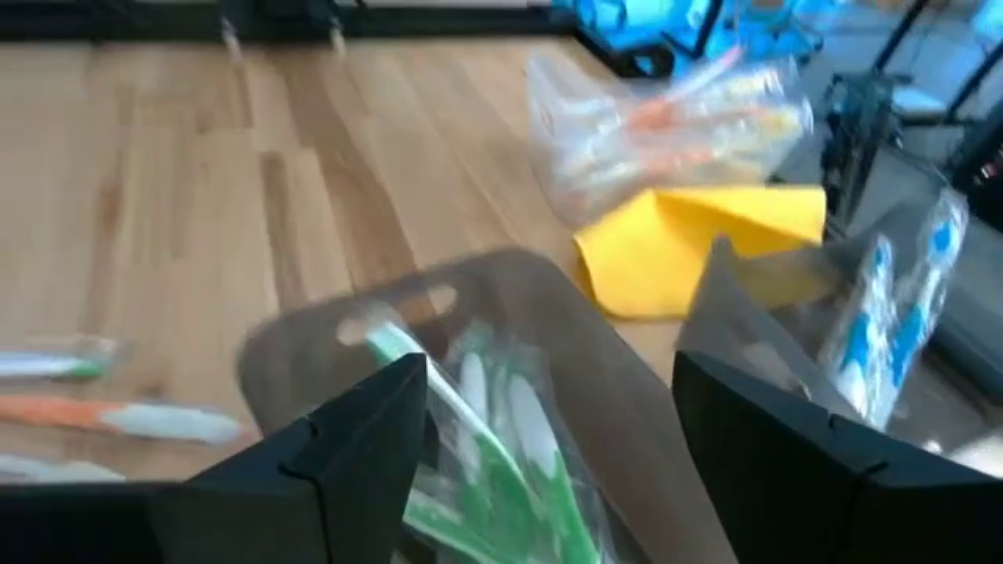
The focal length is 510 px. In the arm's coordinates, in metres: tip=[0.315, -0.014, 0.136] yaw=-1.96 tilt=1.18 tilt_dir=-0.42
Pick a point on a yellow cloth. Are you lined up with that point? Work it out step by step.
Yellow cloth: at (646, 248)
Going straight down, the gripper lands at: (519, 529)
Error right in the picture ≈ 0.093 m
Error up in the picture ≈ 0.205 m
Picture right, in the arm's axes = (cos(yaw), sin(yaw)) = (cos(-1.96), sin(-1.96)) = (-0.379, -0.925)
Picture up, in the arm's axes = (-sin(yaw), cos(yaw)) = (0.925, -0.379)
Move = error right * picture right + error up * picture up = 0.093 * (-0.379, -0.925) + 0.205 * (0.925, -0.379) = (0.154, -0.164) m
New position = tip + move = (0.315, -0.014) + (0.154, -0.164) = (0.469, -0.178) m
Length of the move = sqrt(0.154^2 + (-0.164)^2) = 0.225 m
Lined up (within 0.02 m)? 0.225 >= 0.02, so no
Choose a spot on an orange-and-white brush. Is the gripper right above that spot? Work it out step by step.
Orange-and-white brush: at (141, 420)
Going straight down, the gripper lands at: (519, 529)
Error right in the picture ≈ -0.173 m
Error up in the picture ≈ 0.059 m
Picture right, in the arm's axes = (cos(yaw), sin(yaw)) = (cos(-1.96), sin(-1.96)) = (-0.379, -0.925)
Picture up, in the arm's axes = (-sin(yaw), cos(yaw)) = (0.925, -0.379)
Move = error right * picture right + error up * picture up = -0.173 * (-0.379, -0.925) + 0.059 * (0.925, -0.379) = (0.120, 0.138) m
New position = tip + move = (0.315, -0.014) + (0.120, 0.138) = (0.435, 0.124) m
Length of the move = sqrt(0.120^2 + 0.138^2) = 0.183 m
Lined up (within 0.02 m)? 0.183 >= 0.02, so no
